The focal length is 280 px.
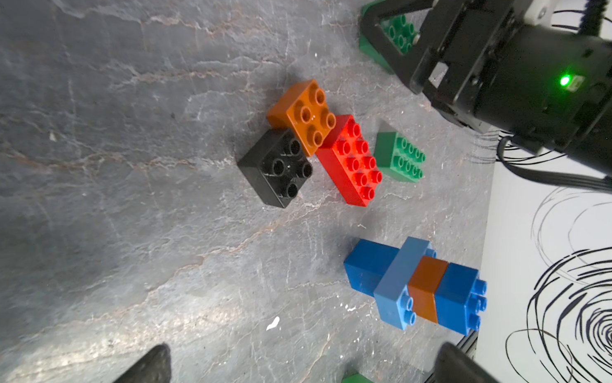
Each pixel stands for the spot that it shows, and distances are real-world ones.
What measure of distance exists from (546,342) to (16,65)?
88.0 cm

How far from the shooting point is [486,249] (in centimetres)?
67.1

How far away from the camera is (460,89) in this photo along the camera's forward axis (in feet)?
0.534

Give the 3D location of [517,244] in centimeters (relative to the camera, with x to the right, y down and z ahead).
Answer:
(48.3, 11.5, 63.9)

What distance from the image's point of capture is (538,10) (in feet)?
0.539

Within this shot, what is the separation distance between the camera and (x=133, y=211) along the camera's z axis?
0.121m

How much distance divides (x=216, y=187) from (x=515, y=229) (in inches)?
28.74

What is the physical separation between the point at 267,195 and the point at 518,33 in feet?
0.569

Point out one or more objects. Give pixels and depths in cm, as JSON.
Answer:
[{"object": "black brick", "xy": [276, 167], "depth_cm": 15.2}]

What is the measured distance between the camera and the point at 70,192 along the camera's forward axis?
4.12 inches

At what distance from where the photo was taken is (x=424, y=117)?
1.112ft

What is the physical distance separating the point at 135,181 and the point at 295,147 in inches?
3.21

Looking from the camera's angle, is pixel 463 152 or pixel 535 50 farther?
pixel 463 152

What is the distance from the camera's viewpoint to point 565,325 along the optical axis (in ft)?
1.934

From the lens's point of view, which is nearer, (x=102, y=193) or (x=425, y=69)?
(x=102, y=193)

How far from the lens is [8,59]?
0.297 feet

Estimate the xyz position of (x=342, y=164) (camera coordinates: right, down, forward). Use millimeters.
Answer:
(26, -18, 197)

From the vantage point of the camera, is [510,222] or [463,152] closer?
[463,152]
